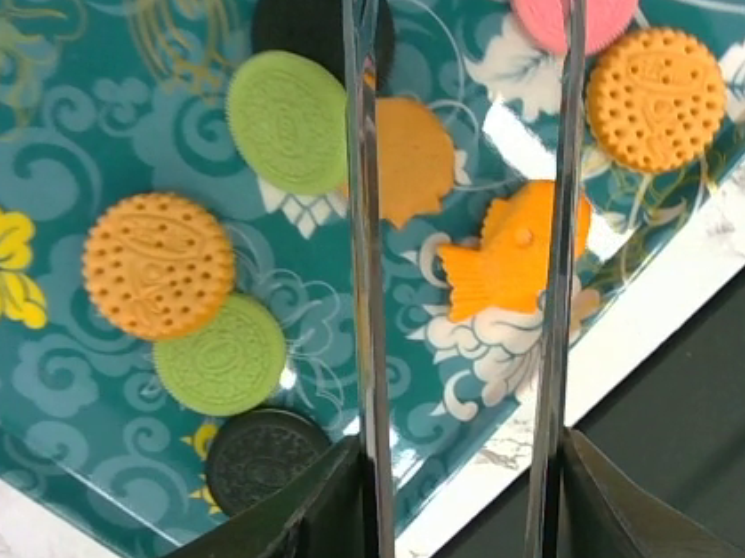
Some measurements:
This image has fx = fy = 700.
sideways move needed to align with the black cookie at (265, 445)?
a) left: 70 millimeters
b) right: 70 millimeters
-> a
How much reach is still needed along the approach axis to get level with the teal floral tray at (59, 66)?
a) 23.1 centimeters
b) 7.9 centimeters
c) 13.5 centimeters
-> c
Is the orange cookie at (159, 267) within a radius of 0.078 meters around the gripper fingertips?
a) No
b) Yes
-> a
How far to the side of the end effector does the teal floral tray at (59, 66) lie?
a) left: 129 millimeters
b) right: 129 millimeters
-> a
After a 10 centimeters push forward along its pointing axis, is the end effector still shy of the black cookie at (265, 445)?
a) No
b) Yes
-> a
